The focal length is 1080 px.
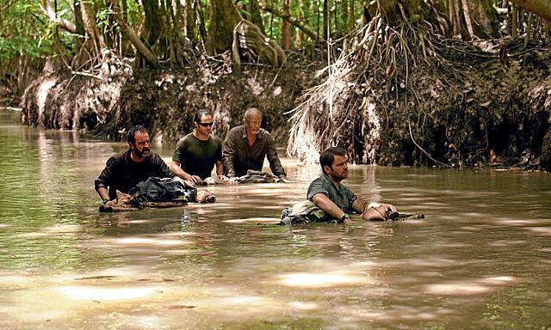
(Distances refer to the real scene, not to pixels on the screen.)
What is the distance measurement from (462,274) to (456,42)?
11.3 m

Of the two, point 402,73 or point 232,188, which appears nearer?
point 232,188

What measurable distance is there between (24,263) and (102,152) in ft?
44.3

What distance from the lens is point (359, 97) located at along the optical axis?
705 inches

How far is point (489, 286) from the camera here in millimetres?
7234

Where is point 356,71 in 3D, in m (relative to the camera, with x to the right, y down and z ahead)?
(1.36, -1.56, 18.17)

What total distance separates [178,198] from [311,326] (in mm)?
6748

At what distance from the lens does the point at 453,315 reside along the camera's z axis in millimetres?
6367

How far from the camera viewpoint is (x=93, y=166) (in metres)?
18.3

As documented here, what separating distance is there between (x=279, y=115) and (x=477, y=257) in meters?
15.1

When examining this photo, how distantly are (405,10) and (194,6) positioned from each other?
30.1ft

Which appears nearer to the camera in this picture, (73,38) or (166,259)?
(166,259)

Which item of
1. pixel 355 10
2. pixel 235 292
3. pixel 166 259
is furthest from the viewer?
pixel 355 10

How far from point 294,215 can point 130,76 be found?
54.8ft

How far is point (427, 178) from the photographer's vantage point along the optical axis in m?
15.3

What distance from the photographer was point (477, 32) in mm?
19188

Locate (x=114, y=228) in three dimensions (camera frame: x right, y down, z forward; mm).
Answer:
(-1571, 616, 10555)

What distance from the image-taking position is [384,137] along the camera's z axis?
1741 centimetres

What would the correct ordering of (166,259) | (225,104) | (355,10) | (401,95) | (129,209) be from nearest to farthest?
(166,259) → (129,209) → (401,95) → (225,104) → (355,10)

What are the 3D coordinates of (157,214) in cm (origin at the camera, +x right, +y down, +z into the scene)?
(-126, 53, 1164)

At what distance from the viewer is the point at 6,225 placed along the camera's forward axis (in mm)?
10758

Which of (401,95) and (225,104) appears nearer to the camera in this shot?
(401,95)

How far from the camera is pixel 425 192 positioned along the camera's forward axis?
44.0 ft
